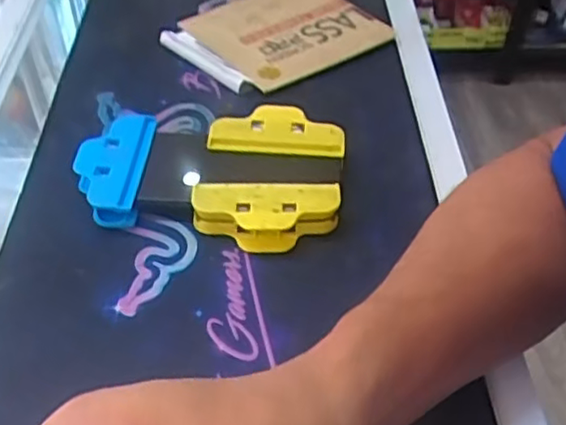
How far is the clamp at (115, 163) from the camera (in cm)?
46.8
